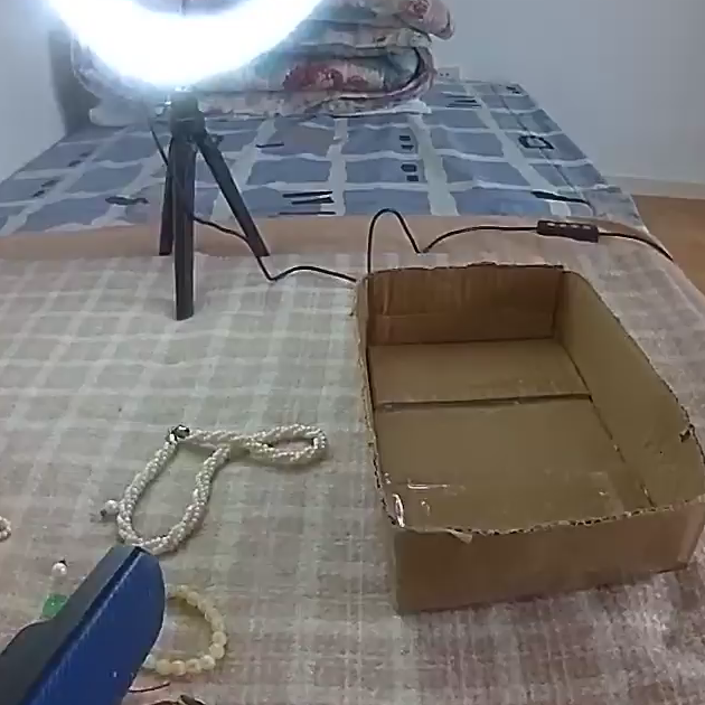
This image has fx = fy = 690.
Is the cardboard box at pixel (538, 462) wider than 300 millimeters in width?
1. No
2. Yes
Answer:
1. No
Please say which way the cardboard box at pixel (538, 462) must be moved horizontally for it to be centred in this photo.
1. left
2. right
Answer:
1. left
